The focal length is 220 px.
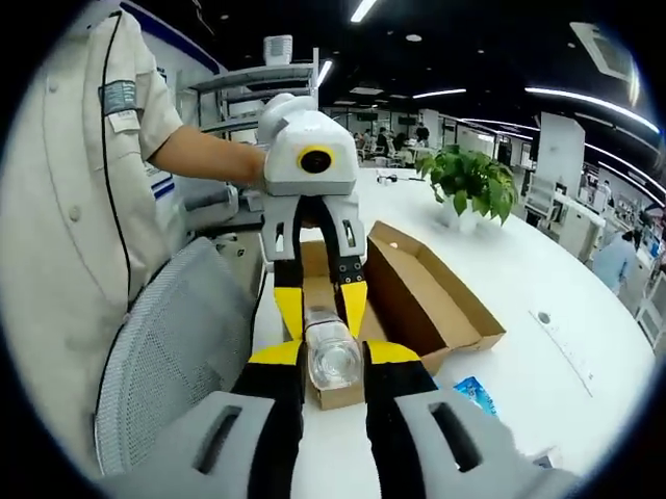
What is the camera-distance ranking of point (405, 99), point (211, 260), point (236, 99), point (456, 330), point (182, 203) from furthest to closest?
point (405, 99)
point (236, 99)
point (182, 203)
point (211, 260)
point (456, 330)

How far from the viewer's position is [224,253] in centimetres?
195.8

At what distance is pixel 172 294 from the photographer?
235mm

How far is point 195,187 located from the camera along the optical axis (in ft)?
5.658

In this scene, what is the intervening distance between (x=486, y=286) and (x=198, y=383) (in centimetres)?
59.4

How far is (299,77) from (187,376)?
2798mm

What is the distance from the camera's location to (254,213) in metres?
2.481

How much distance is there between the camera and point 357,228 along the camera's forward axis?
0.184m

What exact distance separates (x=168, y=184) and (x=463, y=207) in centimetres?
221.0

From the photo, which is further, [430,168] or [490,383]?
[430,168]

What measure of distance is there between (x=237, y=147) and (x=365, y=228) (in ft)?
1.659

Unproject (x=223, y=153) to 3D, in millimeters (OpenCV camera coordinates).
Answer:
(-149, -124, 249)

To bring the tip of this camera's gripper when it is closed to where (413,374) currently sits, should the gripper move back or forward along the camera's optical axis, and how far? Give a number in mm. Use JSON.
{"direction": "back", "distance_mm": 56}

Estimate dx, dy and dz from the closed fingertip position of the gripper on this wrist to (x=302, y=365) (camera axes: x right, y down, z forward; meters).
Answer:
(-0.026, -0.001, -0.040)

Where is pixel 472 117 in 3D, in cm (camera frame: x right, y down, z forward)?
(400.8, -368.6, 459.4)

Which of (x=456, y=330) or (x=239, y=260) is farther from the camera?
(x=239, y=260)

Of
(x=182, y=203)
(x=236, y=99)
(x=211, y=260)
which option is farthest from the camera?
(x=236, y=99)

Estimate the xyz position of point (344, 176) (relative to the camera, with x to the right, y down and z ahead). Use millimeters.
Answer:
(9, -55, 168)

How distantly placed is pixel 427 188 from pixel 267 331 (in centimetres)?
116.9

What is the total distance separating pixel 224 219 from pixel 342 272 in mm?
1820

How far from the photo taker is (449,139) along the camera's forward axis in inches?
210.97

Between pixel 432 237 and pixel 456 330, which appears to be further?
pixel 432 237

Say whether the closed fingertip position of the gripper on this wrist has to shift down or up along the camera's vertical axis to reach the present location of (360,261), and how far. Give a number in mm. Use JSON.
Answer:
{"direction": "up", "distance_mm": 43}

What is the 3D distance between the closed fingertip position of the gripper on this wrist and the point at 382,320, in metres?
0.257

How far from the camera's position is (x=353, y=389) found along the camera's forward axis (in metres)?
0.199

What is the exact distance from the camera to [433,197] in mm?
1043

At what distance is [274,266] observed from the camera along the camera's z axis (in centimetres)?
16.0
